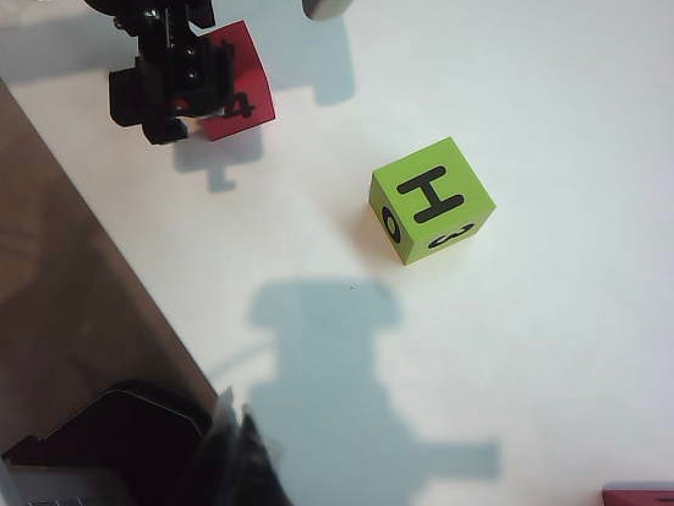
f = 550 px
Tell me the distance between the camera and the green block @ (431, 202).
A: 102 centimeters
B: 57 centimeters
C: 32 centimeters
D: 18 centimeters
C: 32 centimeters
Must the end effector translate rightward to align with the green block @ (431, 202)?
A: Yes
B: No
A: Yes
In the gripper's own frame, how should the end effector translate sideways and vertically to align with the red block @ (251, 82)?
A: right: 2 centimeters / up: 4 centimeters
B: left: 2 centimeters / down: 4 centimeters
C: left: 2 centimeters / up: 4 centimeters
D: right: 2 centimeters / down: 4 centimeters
B: left: 2 centimeters / down: 4 centimeters
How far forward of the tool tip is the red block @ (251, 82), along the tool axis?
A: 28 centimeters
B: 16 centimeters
A: 28 centimeters
